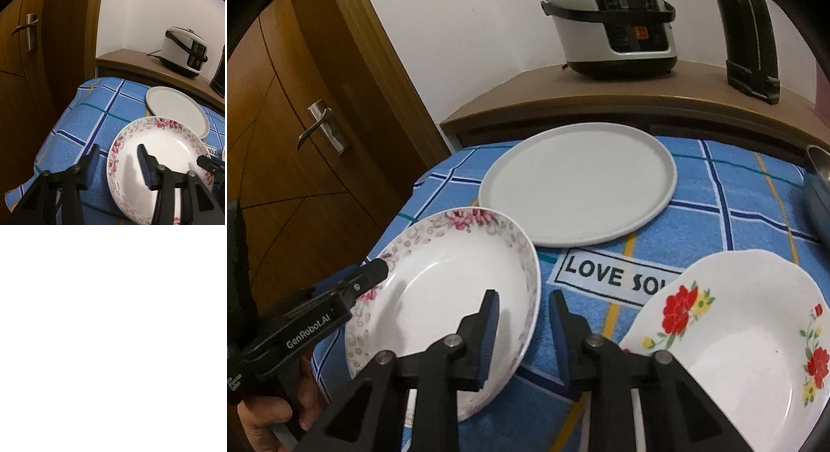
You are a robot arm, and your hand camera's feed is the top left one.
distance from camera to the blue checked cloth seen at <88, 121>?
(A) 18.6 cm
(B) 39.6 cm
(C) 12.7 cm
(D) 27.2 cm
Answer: A
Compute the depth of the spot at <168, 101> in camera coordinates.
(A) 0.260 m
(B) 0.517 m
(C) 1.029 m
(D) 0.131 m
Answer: A
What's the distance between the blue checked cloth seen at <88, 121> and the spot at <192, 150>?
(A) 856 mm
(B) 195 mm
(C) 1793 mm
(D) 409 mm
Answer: B
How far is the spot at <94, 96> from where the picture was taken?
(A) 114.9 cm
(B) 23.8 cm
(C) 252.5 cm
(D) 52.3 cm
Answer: B
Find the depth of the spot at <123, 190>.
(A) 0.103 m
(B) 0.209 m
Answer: A
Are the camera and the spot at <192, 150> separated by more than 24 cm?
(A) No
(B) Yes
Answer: A
